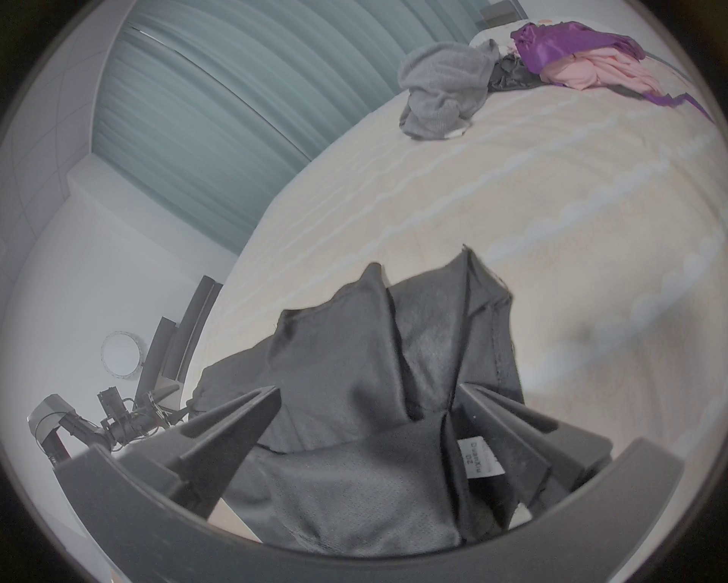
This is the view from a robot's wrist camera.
closer one (the point at (x=214, y=180), the point at (x=222, y=202)) - The point at (x=214, y=180)
Distance (the point at (x=313, y=194), the point at (x=470, y=250)) - 0.49 meters
estimated 3D distance, the point at (x=222, y=202) to the point at (x=226, y=188) - 0.22 meters
